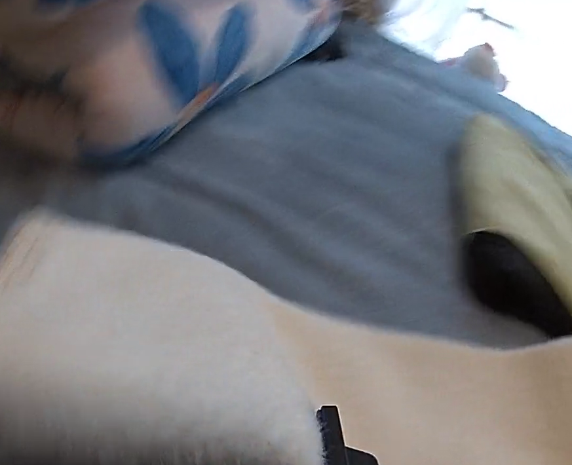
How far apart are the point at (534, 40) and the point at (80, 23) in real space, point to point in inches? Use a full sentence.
distance from the point at (534, 40) to the point at (80, 23) is roughly 46.3 inches
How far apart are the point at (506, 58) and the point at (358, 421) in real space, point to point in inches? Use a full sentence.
distance from the point at (506, 58) to the point at (358, 421) is roughly 47.7 inches
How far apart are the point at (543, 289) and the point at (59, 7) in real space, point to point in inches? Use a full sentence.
distance from the point at (543, 289) to the point at (59, 7) is roughly 16.2 inches
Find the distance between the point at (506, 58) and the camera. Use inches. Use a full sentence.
Along the camera's viewing axis, the point at (506, 58) is 39.5 inches out.
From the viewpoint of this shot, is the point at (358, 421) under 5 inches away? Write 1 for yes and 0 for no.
0
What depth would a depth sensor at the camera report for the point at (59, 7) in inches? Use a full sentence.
In camera coordinates, the point at (59, 7) has a depth of 8.7 inches.
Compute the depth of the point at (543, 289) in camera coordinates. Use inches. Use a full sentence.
As far as I can tell, the point at (543, 289) is 10.5 inches from the camera.
